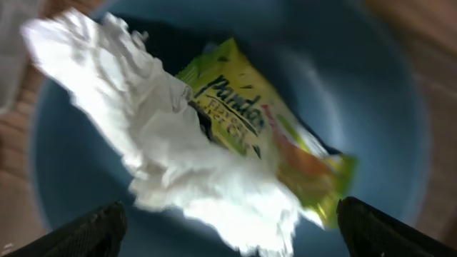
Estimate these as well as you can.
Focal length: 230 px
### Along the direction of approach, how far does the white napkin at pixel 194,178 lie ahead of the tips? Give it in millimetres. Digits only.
21

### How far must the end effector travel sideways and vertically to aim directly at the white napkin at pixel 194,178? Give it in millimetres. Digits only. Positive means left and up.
[+17, +1]

